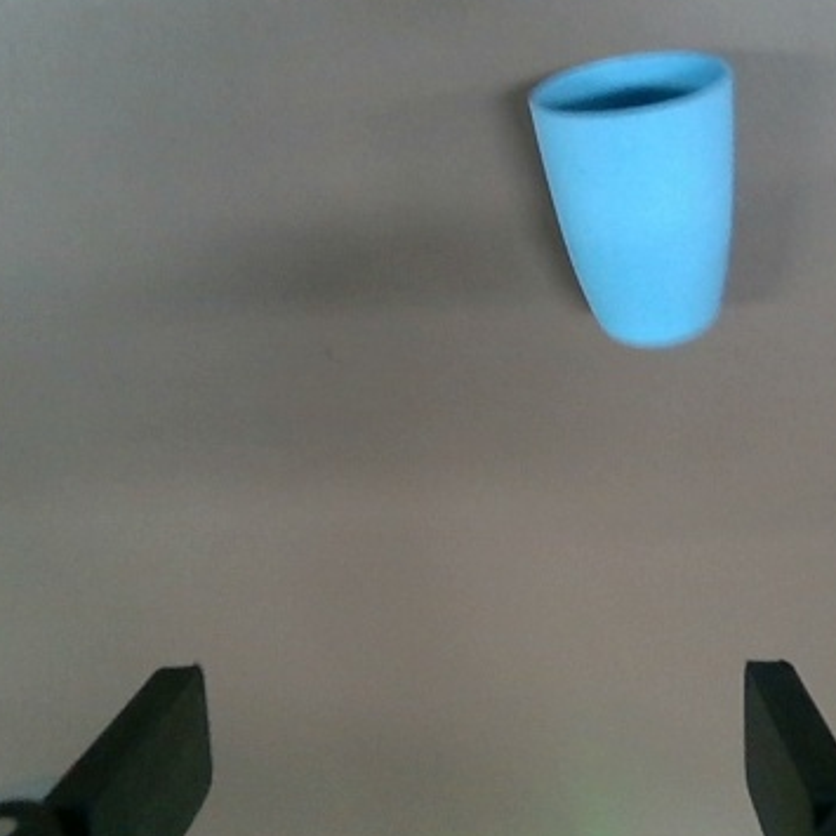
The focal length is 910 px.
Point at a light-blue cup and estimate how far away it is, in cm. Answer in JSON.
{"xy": [634, 128], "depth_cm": 32.3}
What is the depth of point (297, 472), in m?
0.50
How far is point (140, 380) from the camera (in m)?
0.48
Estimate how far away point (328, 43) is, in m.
0.39
